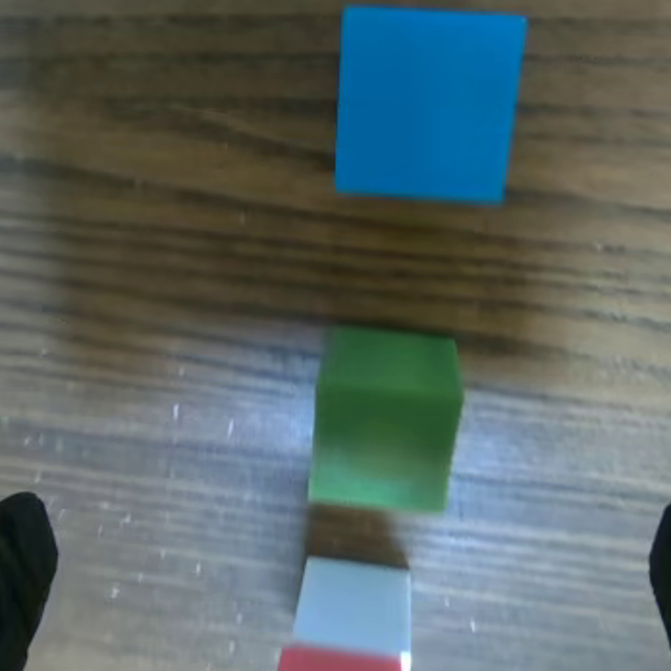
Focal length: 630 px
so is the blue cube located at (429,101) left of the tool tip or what No.
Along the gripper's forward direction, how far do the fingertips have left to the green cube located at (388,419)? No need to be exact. 0.02 metres.
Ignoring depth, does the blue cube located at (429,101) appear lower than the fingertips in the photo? No.
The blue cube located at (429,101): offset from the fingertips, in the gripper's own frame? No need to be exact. Right by 0.01 metres, up by 0.06 metres, forward by 0.02 metres.
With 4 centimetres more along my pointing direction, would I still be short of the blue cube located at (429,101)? No.
